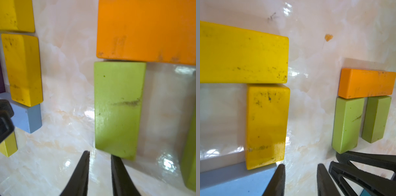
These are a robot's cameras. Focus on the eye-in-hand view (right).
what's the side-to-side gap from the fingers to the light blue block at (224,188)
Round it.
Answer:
0.05 m left.
